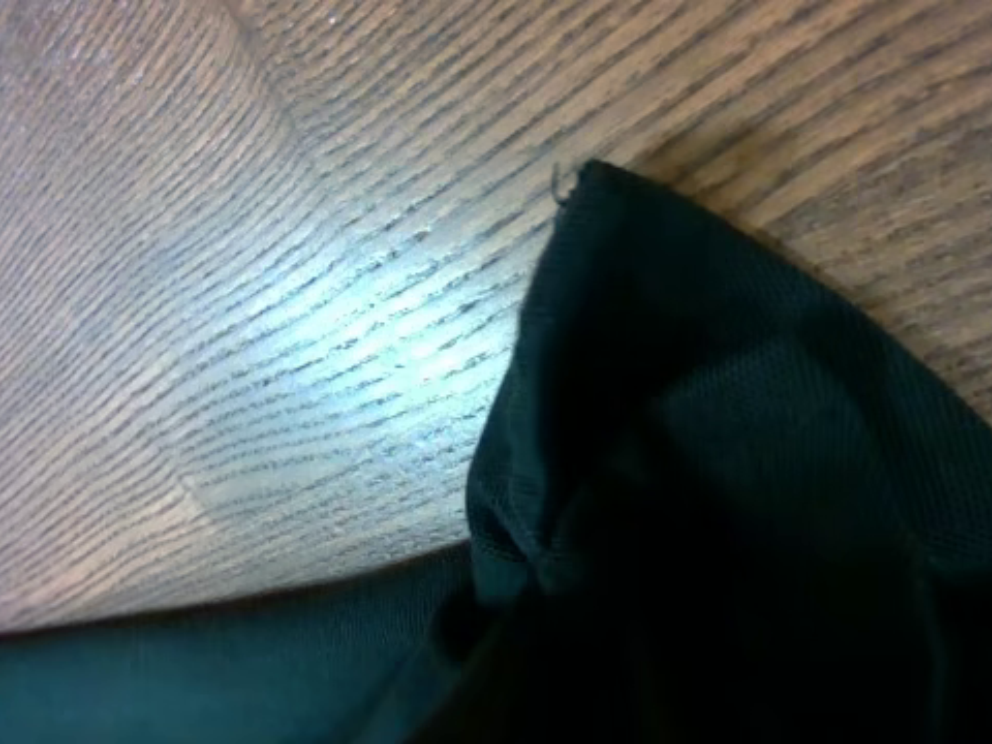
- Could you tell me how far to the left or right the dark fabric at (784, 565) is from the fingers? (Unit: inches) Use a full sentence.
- The horizontal offset in the image from the tool tip to the dark fabric at (784, 565) is 1.1 in right.
